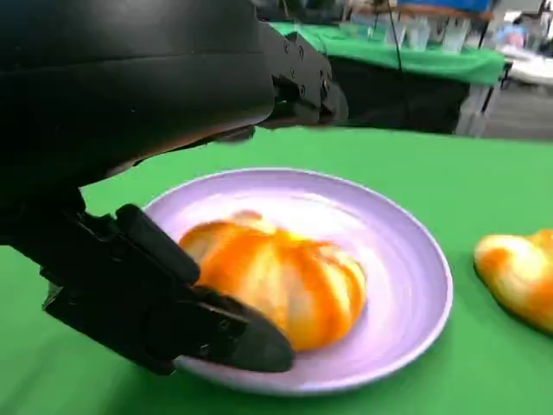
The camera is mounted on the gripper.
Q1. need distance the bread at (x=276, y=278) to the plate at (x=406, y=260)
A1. 5 inches

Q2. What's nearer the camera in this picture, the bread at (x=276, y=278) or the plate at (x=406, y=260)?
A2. the bread

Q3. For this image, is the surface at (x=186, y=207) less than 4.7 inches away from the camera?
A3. nope

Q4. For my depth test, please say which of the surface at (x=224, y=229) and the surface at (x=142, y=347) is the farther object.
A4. the surface at (x=224, y=229)

